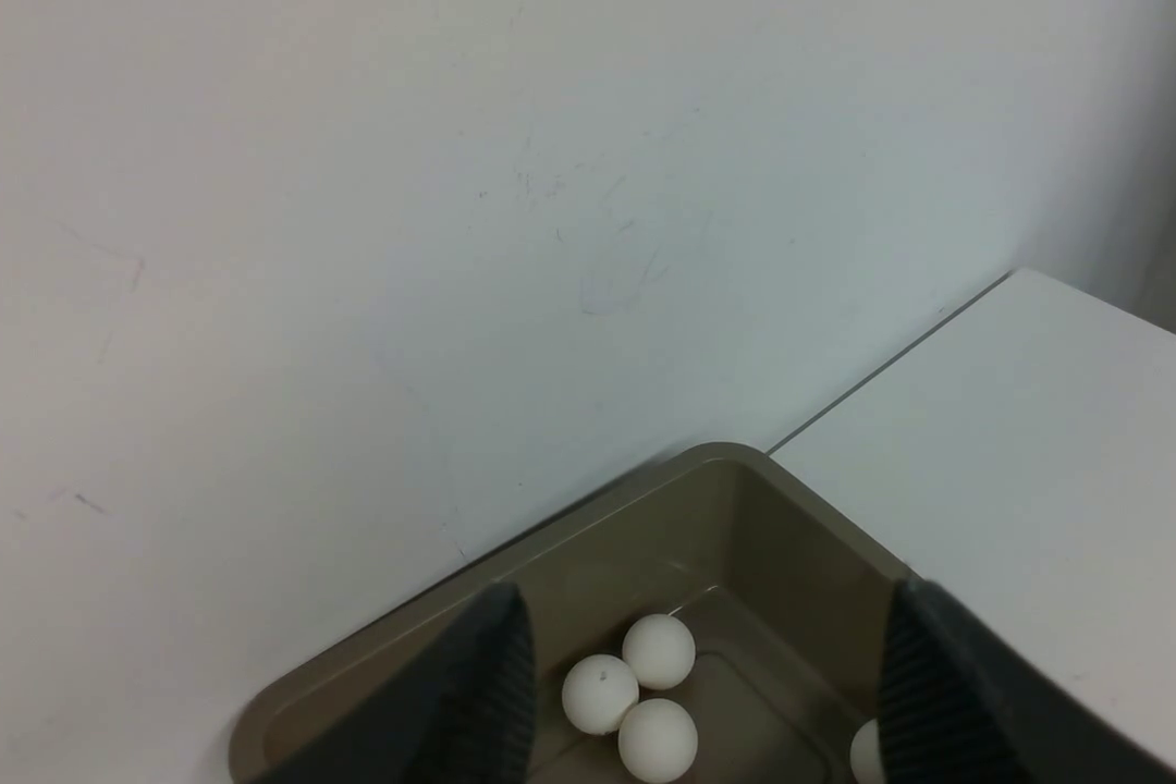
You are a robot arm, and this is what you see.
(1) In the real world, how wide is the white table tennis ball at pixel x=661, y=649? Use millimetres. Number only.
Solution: 36
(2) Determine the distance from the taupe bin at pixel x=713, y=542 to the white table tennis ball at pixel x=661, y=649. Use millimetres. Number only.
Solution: 83
